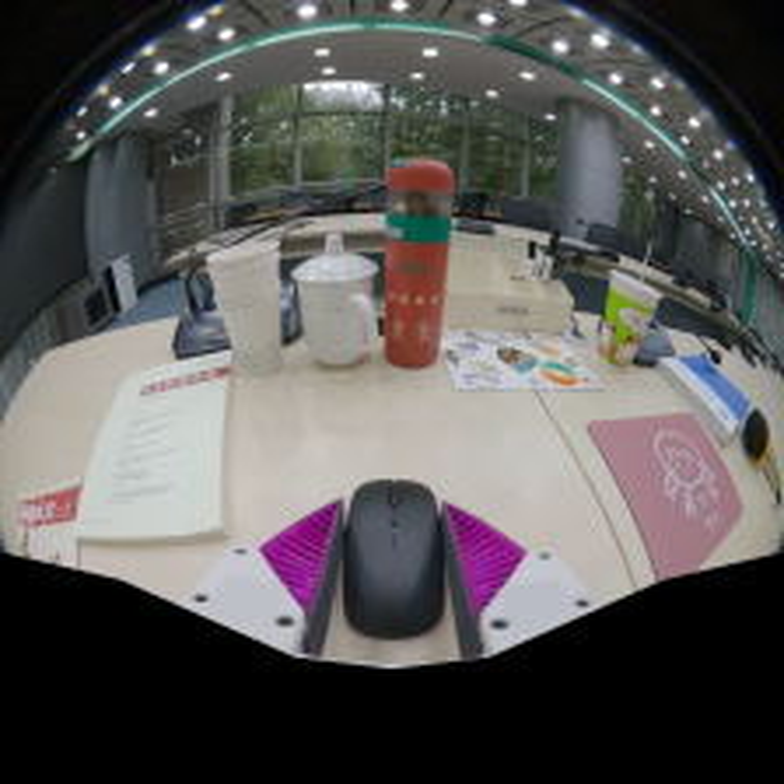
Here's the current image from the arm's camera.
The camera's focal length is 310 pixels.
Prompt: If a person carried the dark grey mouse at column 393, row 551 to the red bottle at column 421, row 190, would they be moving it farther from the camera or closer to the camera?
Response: Farther.

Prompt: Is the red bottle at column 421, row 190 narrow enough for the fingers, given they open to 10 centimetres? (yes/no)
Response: Yes.

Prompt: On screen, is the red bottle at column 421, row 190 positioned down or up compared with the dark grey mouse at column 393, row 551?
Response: Up.

